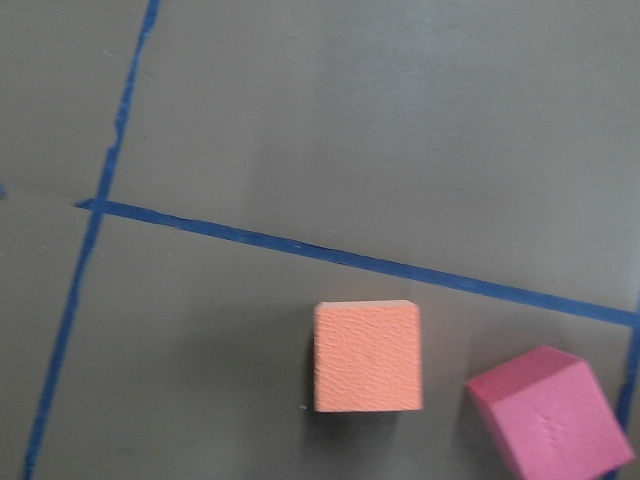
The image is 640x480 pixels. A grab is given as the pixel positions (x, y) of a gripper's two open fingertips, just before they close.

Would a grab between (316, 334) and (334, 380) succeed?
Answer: No

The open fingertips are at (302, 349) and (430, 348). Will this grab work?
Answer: Yes

